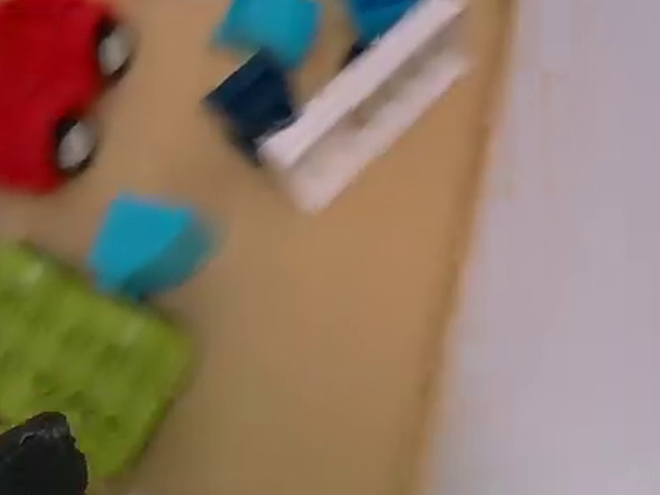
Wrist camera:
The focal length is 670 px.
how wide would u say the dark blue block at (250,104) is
Around 1.3 inches, I'd say.
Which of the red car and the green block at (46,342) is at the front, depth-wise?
The green block.
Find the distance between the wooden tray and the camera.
The camera is 9.9 inches from the wooden tray.
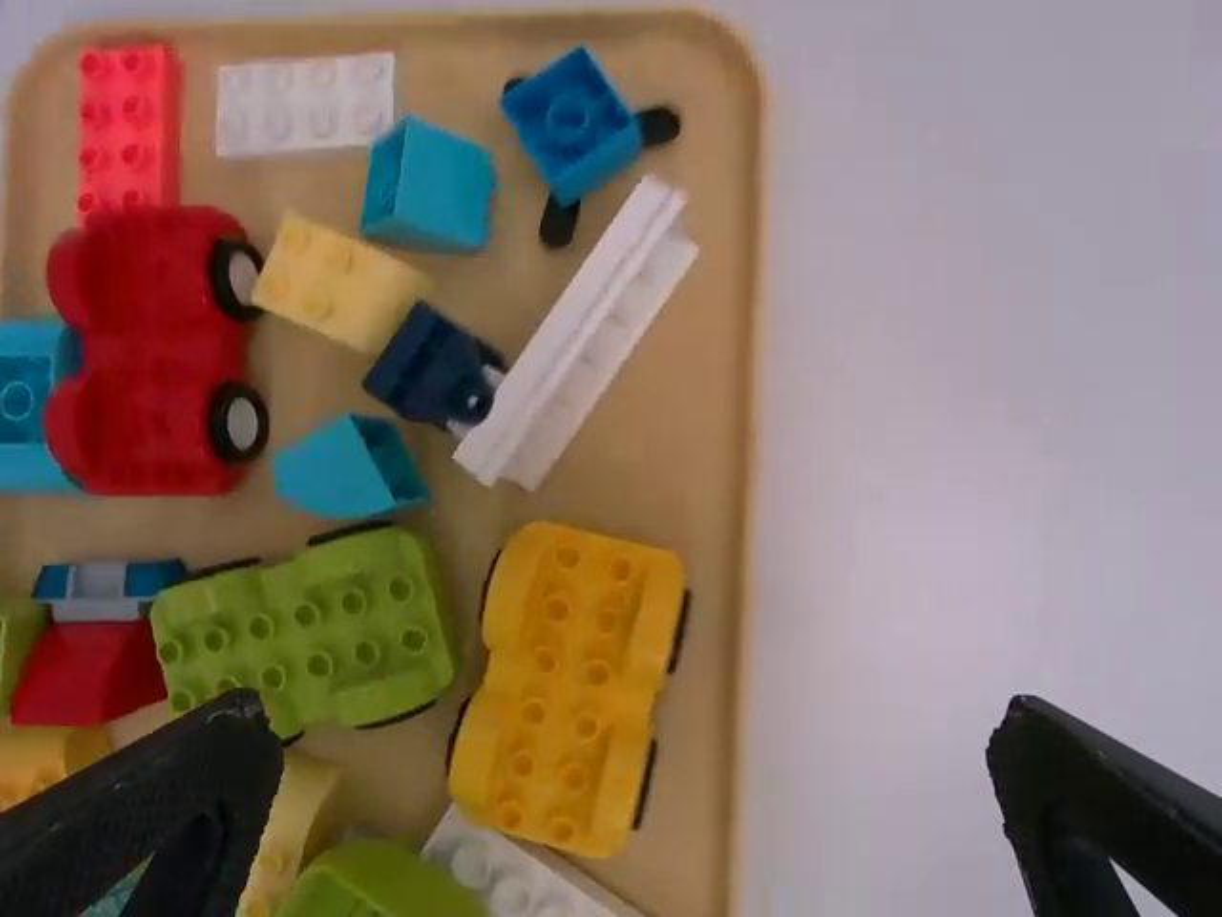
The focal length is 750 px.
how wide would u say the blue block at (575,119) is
Around 1.3 inches, I'd say.
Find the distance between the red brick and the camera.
The camera is 10.2 inches from the red brick.
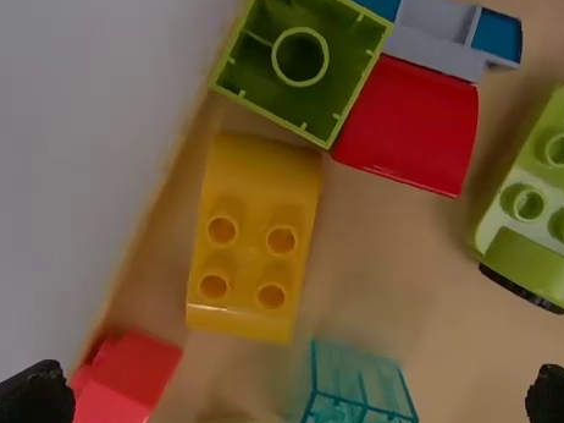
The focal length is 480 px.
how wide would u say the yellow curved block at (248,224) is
Around 1.2 inches, I'd say.
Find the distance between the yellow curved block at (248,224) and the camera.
The camera is 5.2 inches from the yellow curved block at (248,224).
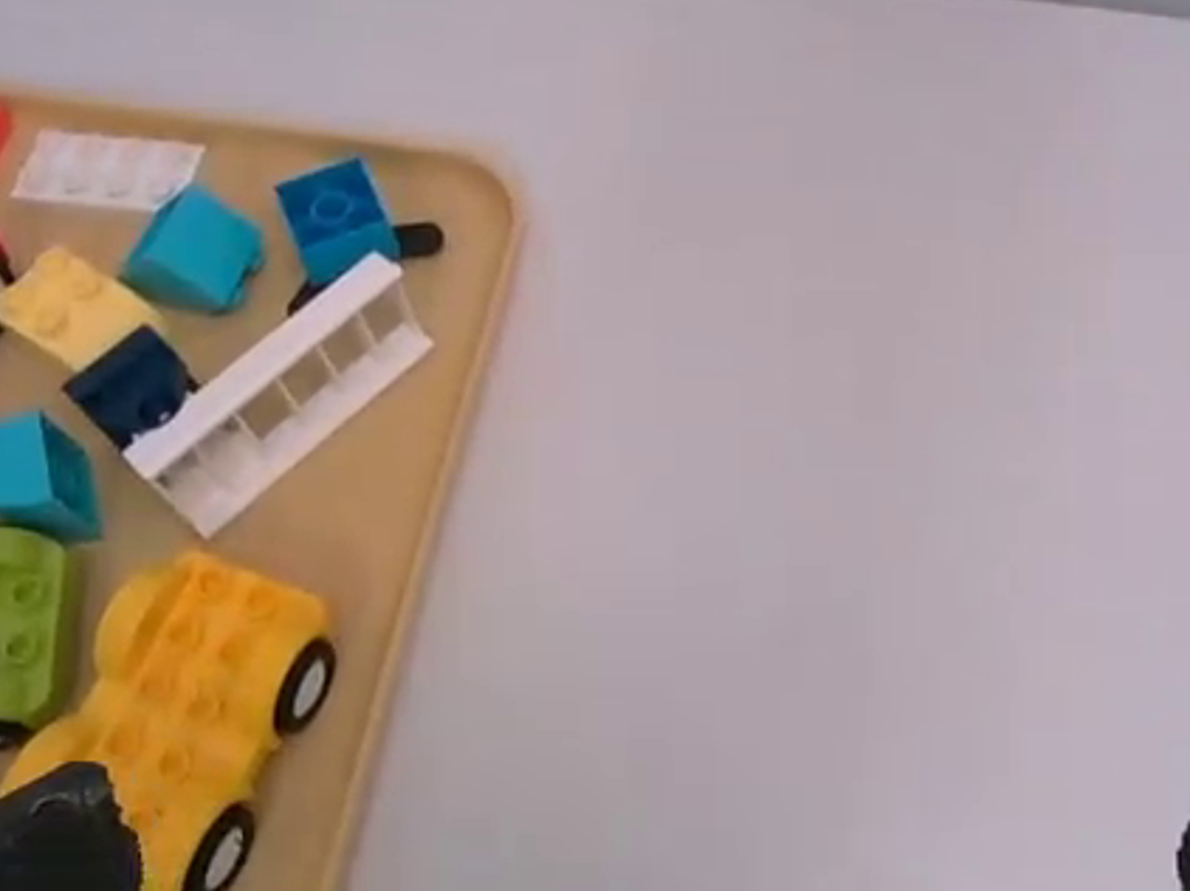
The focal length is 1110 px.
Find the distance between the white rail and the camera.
The camera is 13.4 inches from the white rail.
